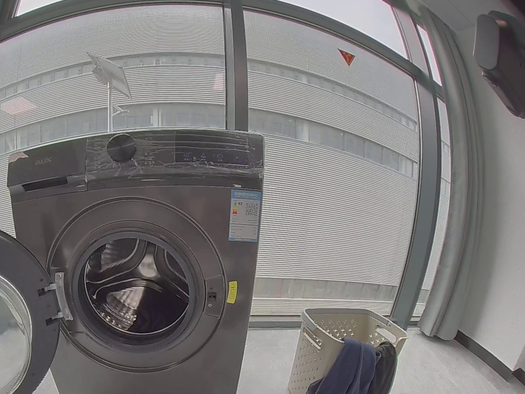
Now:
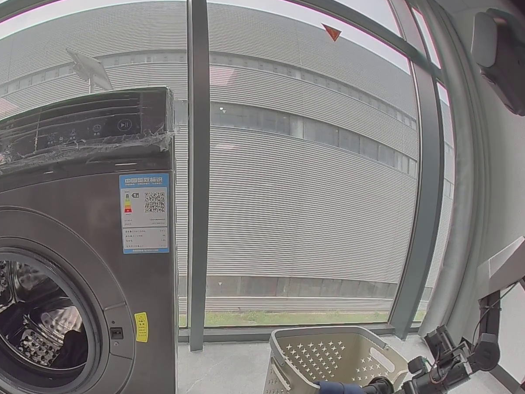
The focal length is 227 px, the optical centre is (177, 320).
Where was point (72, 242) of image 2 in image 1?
[191, 229]
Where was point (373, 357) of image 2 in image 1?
[379, 333]
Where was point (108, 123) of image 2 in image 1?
[227, 154]
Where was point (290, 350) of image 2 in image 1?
[316, 323]
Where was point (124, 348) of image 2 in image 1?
[215, 309]
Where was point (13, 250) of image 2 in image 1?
[138, 231]
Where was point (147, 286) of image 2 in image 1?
[240, 263]
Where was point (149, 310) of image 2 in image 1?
[239, 280]
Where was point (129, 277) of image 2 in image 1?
[229, 256]
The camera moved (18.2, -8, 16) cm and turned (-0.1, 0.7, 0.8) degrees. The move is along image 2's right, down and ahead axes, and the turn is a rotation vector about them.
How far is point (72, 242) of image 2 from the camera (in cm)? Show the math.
Same point in image 1: (191, 229)
Lens distortion: too large to triangulate
Estimated depth ~ 31.6 cm
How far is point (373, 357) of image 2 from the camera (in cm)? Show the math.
Same point in image 1: (379, 333)
Lens distortion: too large to triangulate
Estimated depth ~ 58.3 cm
